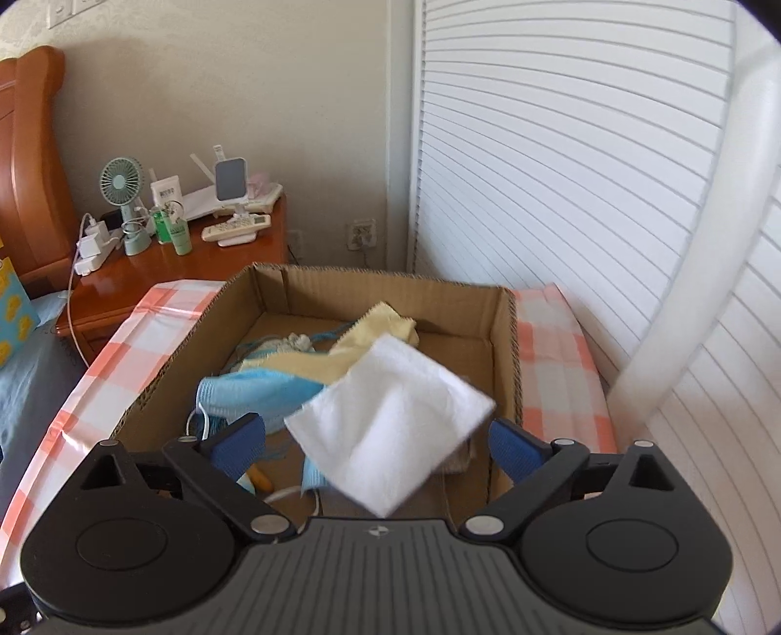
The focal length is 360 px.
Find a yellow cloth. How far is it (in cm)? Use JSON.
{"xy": [326, 369], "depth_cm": 24.3}
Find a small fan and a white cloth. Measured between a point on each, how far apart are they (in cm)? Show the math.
Small fan: at (123, 175), depth ≈ 55.8 cm
White cloth: at (380, 428), depth ≈ 22.5 cm
Offset across the image ≈ 65.0 cm
Depth offset = 55.8 − 22.5 = 33.3 cm
Total distance = √(offset across the image² + depth offset²) = √(65.0² + 33.3²) = 73.0 cm
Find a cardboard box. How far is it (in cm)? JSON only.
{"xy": [464, 323], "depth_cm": 33.8}
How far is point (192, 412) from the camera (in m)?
0.277
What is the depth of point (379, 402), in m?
0.239
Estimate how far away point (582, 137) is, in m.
0.309
